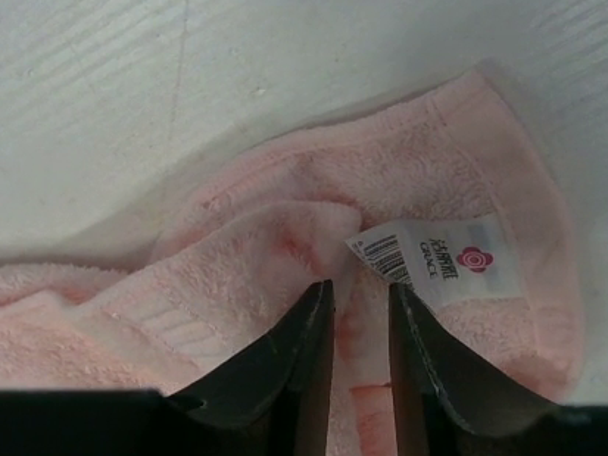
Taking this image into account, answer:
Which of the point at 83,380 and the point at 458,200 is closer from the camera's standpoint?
the point at 458,200

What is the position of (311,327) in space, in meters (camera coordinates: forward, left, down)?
(0.110, -0.002, 0.019)

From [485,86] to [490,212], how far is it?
32mm

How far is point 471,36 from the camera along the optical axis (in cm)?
12.6

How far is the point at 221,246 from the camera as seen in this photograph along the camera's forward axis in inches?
5.91

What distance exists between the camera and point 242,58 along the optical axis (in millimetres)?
145

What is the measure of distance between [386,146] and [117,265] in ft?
0.346

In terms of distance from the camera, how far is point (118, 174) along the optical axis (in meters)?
0.177

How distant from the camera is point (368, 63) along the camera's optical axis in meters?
0.137

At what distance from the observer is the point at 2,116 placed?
0.178 m

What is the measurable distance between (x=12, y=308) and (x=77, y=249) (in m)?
0.027

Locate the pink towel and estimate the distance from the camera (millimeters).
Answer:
[449,181], 141 millimeters

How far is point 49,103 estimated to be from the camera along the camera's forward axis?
17.0 centimetres

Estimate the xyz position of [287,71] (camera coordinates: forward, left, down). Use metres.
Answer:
(0.144, 0.004, -0.039)

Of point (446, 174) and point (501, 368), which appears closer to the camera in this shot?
point (446, 174)

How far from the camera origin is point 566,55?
0.122 m

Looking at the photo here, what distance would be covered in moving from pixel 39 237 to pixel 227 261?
8.6 cm

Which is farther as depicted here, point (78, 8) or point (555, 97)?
point (78, 8)
